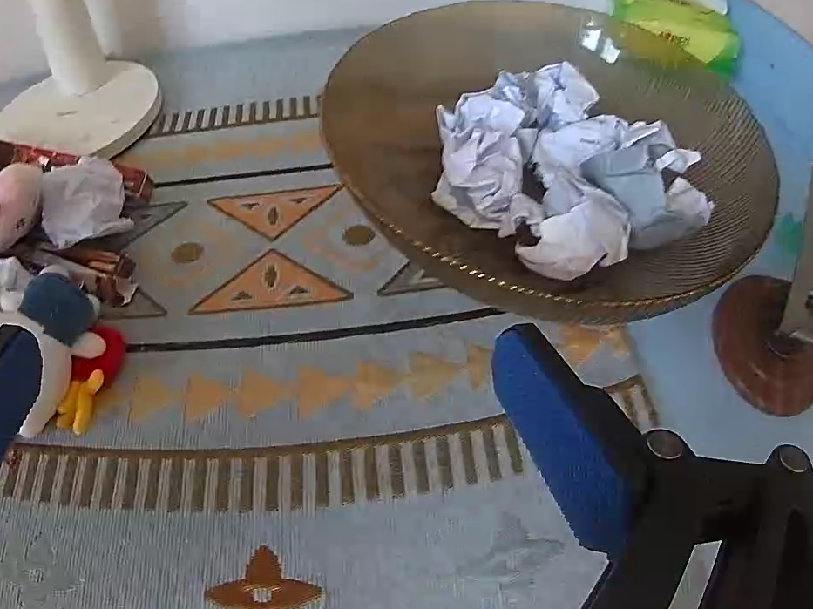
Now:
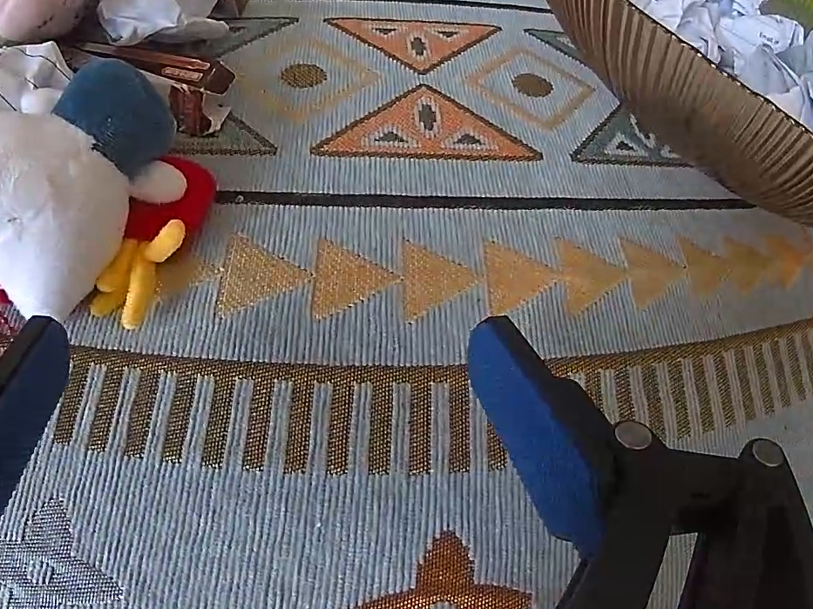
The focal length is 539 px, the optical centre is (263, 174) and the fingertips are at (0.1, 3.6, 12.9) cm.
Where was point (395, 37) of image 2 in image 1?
[256, 210]
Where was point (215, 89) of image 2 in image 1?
[123, 275]
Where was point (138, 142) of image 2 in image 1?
[72, 324]
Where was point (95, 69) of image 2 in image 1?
[41, 280]
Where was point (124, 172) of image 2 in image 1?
[65, 343]
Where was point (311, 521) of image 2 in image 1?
[183, 539]
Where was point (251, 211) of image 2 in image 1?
[149, 356]
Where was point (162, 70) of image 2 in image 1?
[89, 263]
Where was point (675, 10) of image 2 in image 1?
[471, 157]
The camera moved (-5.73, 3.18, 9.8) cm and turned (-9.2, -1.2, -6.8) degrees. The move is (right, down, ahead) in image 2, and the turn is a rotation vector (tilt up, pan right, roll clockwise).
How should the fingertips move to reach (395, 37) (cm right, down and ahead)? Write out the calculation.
Match in image 1: (256, 210)
Lens distortion: small
Corrected for the turn = (256, 210) rotated by (9.2, 1.2, 6.8) degrees = (268, 123)
Shift in x = 268 - 395 = -127 px
Pixels from centre = 268 - 263 = 5 px
Depth = (focal length * move right - pixels from centre * move ahead) / shift = (539 * (-5.73) - 5 * 9.8) / (-127) = (-3088.47 - 49) / (-127) = -3137.47 / (-127) = 24.7 cm
Right of the camera: about 6.3 cm
Down from the camera: about -6.6 cm
Offset = (right, down, depth) - fingertips = (6.3, -6.6, 24.7) - (0.1, 3.6, 12.9) = (6.2, -10.2, 11.8) cm
Would closing now pinch that exact spot? no
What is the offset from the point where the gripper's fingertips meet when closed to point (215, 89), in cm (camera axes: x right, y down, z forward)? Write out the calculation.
Match in image 1: (123, 275)
Lens distortion: too large to triangulate
Depth: about 19.8 cm
Right of the camera = (x - centre x) * depth / focal length = (215 - 263) * 19.8 / 539 = -1.8 cm
Down from the camera = (y - centre y) * depth / focal length = (89 - 174) * 19.8 / 539 = -3.1 cm
Offset = (right, down, depth) - fingertips = (-1.8, -3.1, 19.8) - (0.1, 3.6, 12.9) = (-1.9, -6.7, 6.9) cm
Would closing now pinch that exact spot? no
